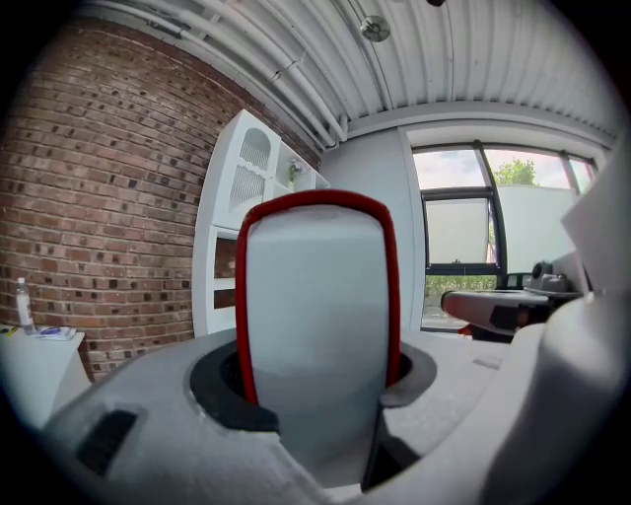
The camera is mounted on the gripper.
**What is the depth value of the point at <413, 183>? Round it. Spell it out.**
One hundred twenty-six centimetres

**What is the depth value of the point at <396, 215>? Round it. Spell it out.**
One hundred thirty-four centimetres

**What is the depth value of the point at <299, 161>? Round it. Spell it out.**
One hundred two centimetres

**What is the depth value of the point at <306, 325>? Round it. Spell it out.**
Five centimetres

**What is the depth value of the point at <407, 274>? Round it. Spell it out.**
One hundred twenty-four centimetres

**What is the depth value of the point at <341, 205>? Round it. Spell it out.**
Six centimetres

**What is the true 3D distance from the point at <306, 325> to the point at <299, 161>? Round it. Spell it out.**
One hundred twenty centimetres

